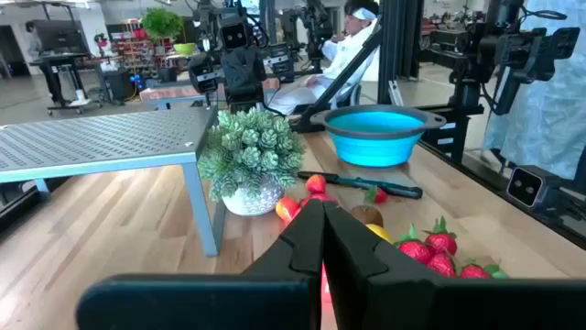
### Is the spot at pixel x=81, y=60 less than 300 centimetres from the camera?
no

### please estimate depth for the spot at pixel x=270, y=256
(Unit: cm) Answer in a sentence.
From the viewpoint of this photo, the spot at pixel x=270, y=256 is 6.6 centimetres away.

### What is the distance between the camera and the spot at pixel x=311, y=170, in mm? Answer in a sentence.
From the viewpoint of this photo, the spot at pixel x=311, y=170 is 612 millimetres away.

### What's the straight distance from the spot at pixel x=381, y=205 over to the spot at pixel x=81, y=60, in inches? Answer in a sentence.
The direct distance between the spot at pixel x=381, y=205 and the spot at pixel x=81, y=60 works out to 204.2 inches.

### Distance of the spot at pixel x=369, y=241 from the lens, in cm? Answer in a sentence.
The distance from the camera to the spot at pixel x=369, y=241 is 7.3 centimetres.

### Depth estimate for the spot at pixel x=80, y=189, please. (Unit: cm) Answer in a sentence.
The camera is separated from the spot at pixel x=80, y=189 by 56.0 centimetres.

